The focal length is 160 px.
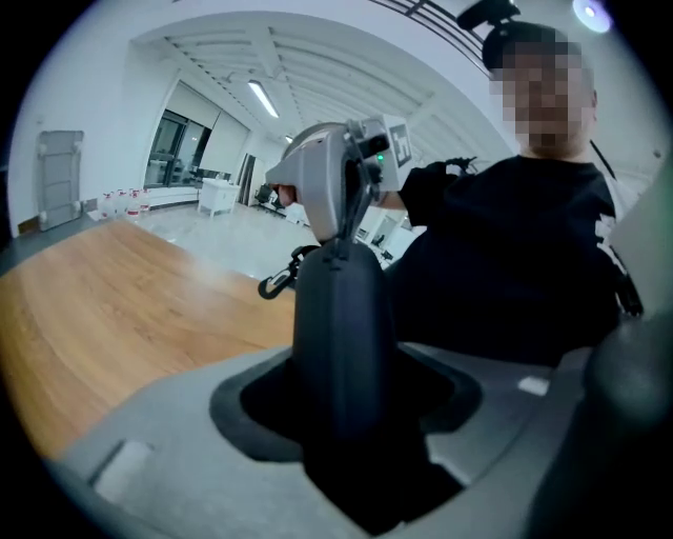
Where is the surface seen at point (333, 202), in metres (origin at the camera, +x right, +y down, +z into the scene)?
(-0.008, -0.041, 0.098)

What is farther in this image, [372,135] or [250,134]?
[250,134]

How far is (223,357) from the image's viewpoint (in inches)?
10.44

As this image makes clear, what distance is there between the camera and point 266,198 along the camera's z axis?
15.368 ft

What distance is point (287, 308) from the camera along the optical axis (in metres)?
0.489

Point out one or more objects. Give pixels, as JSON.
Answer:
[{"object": "small metal clip", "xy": [277, 281]}]

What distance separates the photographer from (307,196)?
100 millimetres

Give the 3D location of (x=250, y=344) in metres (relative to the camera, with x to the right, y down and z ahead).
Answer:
(-0.229, 0.188, 0.327)

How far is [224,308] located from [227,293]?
68mm

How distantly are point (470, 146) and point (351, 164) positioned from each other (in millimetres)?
2471

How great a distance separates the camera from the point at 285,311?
18.82 inches

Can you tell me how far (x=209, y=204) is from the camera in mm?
2646

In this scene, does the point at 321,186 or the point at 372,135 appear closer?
the point at 321,186

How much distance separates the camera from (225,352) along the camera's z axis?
27.8 cm

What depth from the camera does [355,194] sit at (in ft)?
0.491

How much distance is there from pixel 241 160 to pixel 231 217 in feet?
6.585

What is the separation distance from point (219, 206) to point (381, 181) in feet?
13.466

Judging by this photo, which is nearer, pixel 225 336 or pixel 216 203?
pixel 225 336
